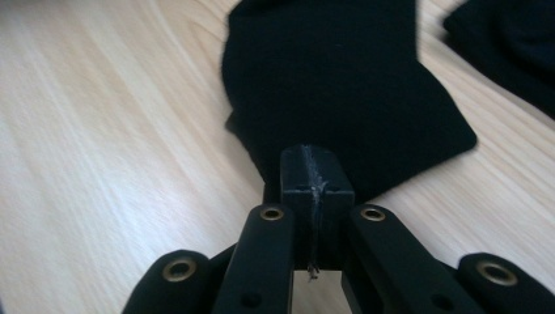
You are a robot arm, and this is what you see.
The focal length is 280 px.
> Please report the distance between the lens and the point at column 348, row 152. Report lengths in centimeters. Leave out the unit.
9.9
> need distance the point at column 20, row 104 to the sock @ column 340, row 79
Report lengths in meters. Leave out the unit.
0.153
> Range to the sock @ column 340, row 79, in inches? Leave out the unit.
4.7
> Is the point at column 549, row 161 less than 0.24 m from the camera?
Yes.
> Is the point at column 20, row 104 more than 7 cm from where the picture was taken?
Yes.
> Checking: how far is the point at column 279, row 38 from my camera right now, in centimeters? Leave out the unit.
13.1
